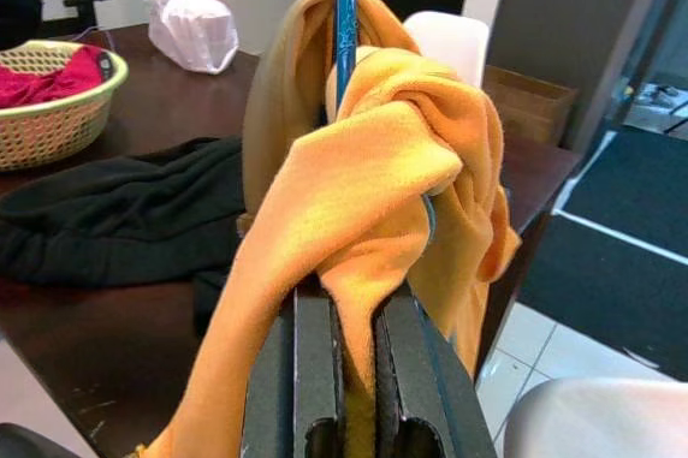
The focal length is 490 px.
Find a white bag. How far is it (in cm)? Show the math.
Pixel: (191, 27)
Edge pixels: (151, 15), (234, 22)
Size in pixels = sqrt((234 - 151)**2 + (22 - 15)**2) = 83 px
True size ~ 15.7 cm
Distance = focal length * true size / size in pixels = 490 * 15.7 / 83 = 92.7 cm
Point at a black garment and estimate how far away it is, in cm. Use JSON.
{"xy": [119, 221], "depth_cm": 45.9}
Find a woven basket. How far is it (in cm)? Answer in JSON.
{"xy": [10, 138], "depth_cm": 54.0}
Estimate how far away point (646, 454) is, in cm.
64.2
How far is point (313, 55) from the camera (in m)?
0.142
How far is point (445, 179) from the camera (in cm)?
9.0
